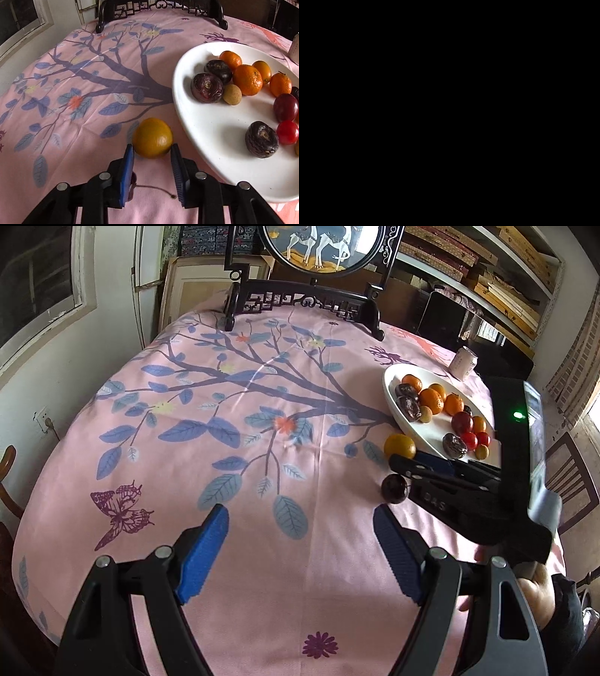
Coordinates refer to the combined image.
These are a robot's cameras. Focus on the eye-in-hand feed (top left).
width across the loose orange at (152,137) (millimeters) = 34
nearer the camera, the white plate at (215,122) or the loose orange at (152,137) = loose orange
